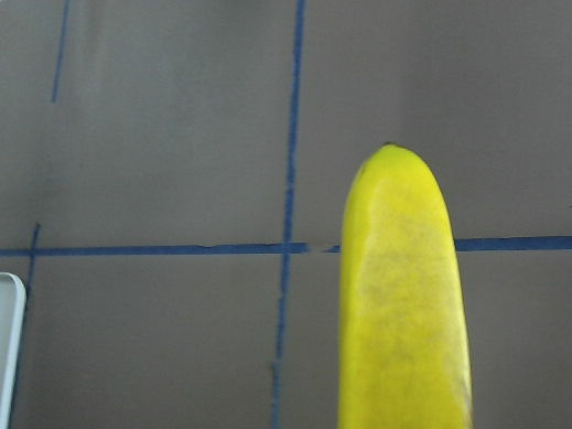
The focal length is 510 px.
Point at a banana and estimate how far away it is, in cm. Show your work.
Pixel: (405, 405)
Edges: (340, 336), (466, 336)
Apparent size = 466 - 340 = 126 px
True size ≈ 3.1 cm
Distance = focal length * true size / apparent size = 510 * 3.1 / 126 = 12.5 cm
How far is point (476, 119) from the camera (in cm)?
42.1
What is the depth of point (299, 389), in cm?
45.9
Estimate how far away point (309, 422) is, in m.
0.45
